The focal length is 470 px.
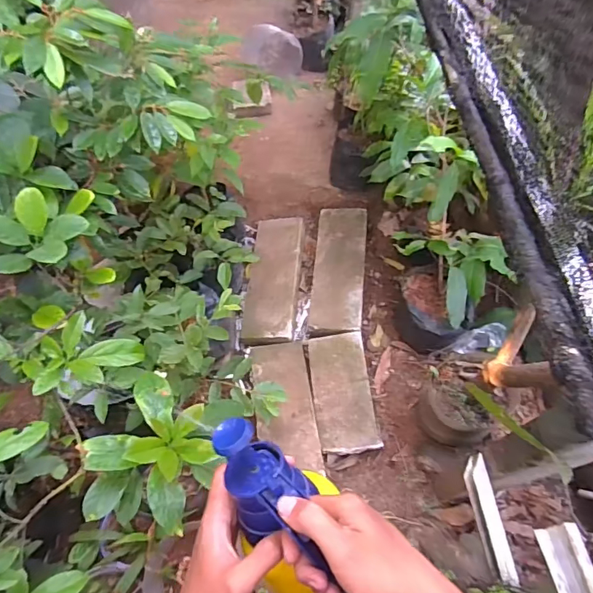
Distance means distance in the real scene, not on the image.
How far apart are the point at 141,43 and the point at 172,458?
944 mm

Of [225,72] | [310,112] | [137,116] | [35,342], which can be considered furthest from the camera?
[310,112]

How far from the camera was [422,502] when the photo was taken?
4.571ft

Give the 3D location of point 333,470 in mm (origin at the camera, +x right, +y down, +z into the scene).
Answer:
(122, 563, 1491)

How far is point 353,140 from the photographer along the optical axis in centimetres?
196.2

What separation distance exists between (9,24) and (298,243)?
3.888 ft

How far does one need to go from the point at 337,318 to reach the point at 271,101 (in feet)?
3.87

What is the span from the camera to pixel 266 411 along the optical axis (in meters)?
1.32

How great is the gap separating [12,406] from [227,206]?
1.03m

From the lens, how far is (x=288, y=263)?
1.86 m

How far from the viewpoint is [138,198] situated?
1.15 m

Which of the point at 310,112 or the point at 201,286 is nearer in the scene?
the point at 201,286

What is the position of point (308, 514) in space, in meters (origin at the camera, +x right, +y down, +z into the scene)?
(0.009, 0.152, 0.322)

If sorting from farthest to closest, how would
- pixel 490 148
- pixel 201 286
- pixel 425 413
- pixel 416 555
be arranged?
pixel 201 286
pixel 425 413
pixel 490 148
pixel 416 555

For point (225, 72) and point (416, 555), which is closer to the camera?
point (416, 555)

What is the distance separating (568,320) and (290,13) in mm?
2520

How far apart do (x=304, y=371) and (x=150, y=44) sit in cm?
107.0

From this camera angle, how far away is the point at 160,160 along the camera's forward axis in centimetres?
159.4

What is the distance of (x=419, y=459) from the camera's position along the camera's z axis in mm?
1416

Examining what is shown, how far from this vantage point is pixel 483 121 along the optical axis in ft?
2.43

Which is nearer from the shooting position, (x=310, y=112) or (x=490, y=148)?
(x=490, y=148)

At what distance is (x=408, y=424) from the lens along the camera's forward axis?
1550 millimetres

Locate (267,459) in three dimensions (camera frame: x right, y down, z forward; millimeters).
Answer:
(-23, 136, 387)
